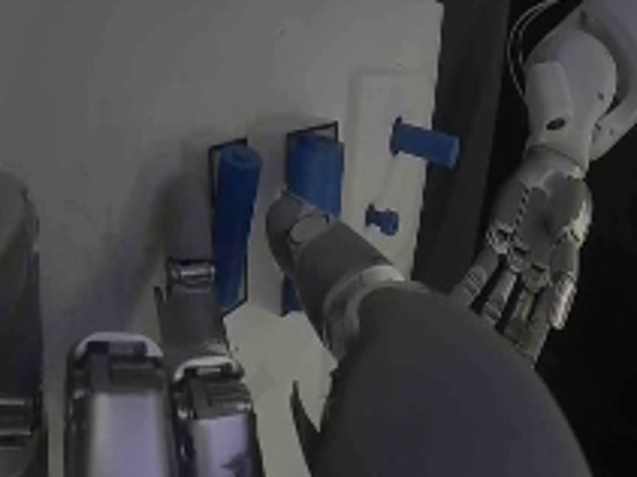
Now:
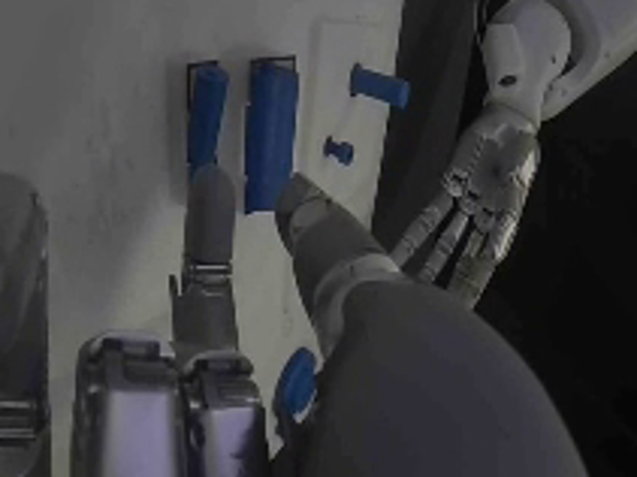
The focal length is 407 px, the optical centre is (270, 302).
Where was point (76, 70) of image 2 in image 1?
[66, 162]
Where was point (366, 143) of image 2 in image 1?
[408, 206]
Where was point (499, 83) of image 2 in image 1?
[547, 126]
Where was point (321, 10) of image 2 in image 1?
[358, 61]
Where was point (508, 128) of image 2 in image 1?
[555, 174]
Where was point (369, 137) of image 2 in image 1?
[410, 198]
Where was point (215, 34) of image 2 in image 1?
[241, 102]
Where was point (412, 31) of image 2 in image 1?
[446, 75]
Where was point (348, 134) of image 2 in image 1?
[391, 199]
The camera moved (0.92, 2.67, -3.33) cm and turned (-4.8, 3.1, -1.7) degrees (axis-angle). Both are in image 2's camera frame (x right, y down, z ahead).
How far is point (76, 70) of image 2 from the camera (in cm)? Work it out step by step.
In image 1: (66, 162)
Lens distortion: too large to triangulate
Depth ≈ 13.4 cm
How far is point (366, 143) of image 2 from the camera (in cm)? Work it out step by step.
In image 1: (408, 206)
Lens distortion: too large to triangulate
Depth ≈ 34.7 cm
